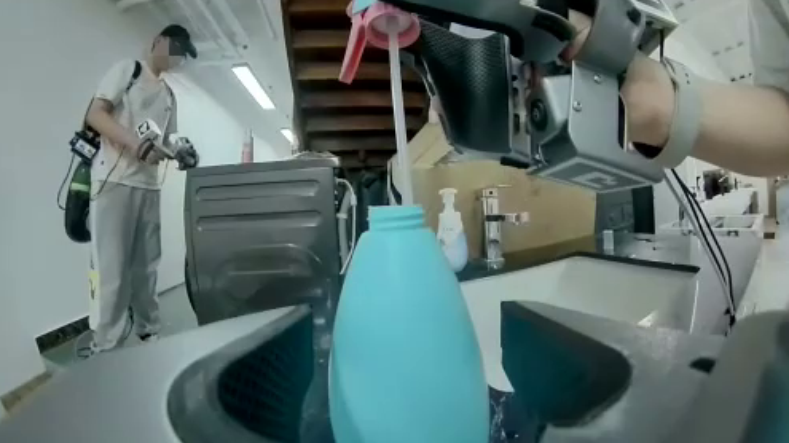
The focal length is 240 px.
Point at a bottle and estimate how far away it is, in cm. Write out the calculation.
Pixel: (451, 235)
Edge pixels: (442, 190), (458, 272)
Apparent size = sqrt((458 - 442)**2 + (272 - 190)**2) = 84 px
True size ~ 17.0 cm
Depth = focal length * true size / apparent size = 240 * 17.0 / 84 = 48.6 cm
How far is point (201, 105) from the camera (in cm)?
222.9
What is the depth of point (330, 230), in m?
0.703
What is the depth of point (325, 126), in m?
2.237
